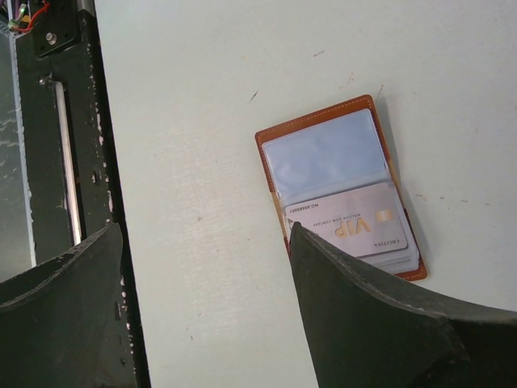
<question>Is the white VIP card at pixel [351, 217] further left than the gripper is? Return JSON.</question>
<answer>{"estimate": false}</answer>
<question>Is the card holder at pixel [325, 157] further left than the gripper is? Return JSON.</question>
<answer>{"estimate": false}</answer>
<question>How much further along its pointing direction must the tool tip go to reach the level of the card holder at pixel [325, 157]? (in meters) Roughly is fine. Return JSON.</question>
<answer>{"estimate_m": 0.13}</answer>
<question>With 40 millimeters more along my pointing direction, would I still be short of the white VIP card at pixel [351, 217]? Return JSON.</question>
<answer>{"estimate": true}</answer>
